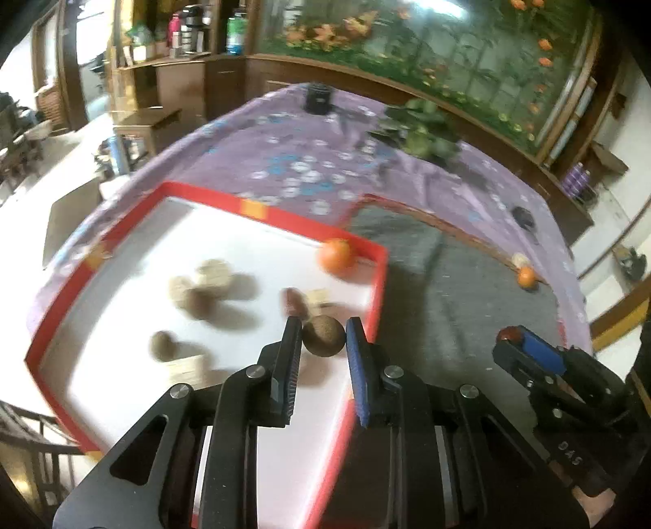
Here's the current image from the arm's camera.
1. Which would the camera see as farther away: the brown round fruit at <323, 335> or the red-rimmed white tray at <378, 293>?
It's the red-rimmed white tray.
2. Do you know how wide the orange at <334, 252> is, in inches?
1.4 inches or so.
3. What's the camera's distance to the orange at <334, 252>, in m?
It's about 0.209 meters away.
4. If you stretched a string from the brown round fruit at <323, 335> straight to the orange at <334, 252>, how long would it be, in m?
roughly 0.103 meters
